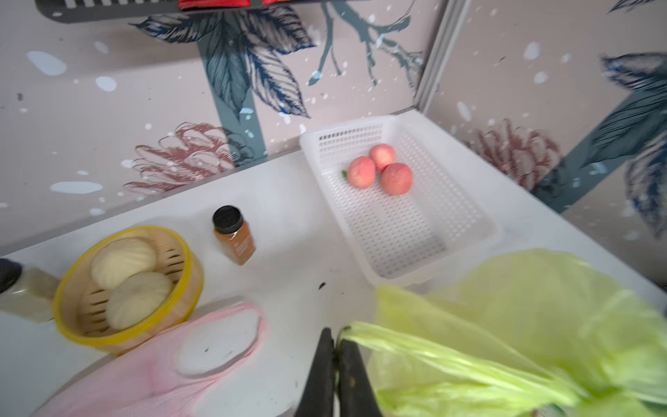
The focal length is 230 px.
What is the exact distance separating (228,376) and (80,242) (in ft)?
1.183

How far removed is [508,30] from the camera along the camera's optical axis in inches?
22.71

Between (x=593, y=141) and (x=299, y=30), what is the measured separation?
0.692m

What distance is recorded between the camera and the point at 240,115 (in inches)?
21.16

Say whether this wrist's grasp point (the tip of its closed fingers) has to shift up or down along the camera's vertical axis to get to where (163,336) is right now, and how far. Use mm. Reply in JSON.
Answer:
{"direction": "down", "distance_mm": 117}

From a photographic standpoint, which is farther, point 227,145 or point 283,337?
point 227,145

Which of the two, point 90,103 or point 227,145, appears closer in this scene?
point 90,103

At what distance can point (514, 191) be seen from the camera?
599 millimetres

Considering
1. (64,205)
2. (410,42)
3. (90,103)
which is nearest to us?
(90,103)

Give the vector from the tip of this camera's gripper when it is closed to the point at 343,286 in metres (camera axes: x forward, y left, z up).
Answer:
(0.318, -0.020, -0.086)

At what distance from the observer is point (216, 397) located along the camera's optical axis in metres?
0.310

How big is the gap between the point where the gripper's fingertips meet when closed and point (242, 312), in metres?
0.334

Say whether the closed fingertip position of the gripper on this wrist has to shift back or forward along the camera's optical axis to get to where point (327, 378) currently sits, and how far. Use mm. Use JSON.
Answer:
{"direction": "back", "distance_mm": 27}

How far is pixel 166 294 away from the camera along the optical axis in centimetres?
32.5

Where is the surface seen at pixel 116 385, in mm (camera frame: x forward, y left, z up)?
(298, 276, -217)

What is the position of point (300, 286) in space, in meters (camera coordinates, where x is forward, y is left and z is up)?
(0.407, 0.055, -0.135)

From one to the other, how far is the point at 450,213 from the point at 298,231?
1.004ft

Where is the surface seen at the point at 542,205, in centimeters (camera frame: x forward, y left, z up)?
(57.7, -51.9, -0.5)

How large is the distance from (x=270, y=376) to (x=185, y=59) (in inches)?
20.02

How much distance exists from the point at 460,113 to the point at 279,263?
0.710 meters

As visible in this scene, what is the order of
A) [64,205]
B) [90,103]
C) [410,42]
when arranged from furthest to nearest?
[410,42] > [64,205] > [90,103]

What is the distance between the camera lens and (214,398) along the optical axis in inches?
12.13

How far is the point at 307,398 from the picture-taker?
63mm

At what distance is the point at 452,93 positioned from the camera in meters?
0.752

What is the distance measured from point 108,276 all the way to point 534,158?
36.89 inches

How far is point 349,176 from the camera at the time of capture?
0.523m

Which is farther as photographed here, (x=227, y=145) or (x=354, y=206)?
(x=227, y=145)
